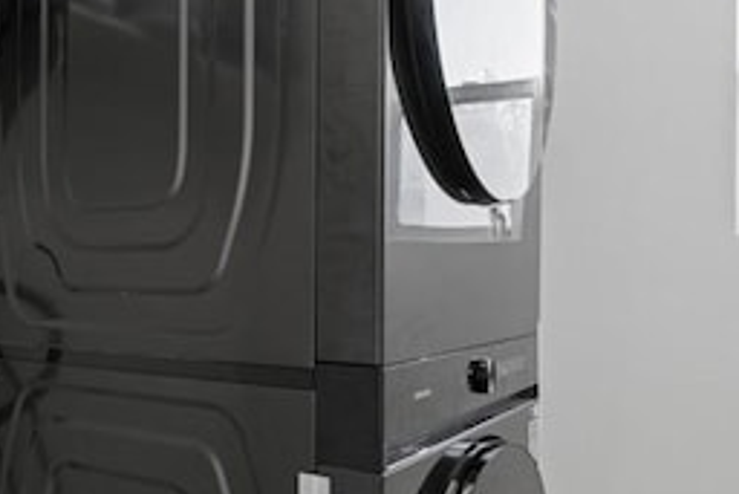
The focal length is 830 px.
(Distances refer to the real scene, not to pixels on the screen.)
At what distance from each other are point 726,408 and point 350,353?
1952mm

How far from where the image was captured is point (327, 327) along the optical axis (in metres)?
1.06

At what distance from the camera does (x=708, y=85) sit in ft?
9.00

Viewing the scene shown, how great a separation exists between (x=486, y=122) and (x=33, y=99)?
75 centimetres

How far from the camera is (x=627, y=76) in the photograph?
285 centimetres

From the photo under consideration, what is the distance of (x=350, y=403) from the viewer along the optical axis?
1.04 metres

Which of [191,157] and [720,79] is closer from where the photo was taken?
[191,157]

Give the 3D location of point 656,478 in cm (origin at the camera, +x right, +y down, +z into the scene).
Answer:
(85, 72, 273)

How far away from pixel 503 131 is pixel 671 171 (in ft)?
5.23

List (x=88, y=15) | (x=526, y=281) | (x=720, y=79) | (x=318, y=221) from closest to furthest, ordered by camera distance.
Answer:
(x=318, y=221) < (x=88, y=15) < (x=526, y=281) < (x=720, y=79)

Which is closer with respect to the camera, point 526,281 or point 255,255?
point 255,255

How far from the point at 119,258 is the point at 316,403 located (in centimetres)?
41

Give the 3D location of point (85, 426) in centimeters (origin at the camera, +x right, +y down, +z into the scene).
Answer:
(-46, 29, 127)

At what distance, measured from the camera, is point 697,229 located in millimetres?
2728

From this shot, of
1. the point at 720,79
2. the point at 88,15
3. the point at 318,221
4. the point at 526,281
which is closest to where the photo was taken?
the point at 318,221

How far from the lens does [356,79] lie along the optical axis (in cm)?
106

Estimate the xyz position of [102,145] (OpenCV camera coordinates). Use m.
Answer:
(-0.43, -0.16, 1.27)

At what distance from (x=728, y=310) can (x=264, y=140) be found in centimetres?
197

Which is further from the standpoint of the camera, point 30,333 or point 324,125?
point 30,333

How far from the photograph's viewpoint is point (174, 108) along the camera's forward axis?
1198 mm

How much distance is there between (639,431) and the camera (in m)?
2.76

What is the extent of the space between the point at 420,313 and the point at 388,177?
210mm

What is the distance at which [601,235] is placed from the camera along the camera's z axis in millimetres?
2854
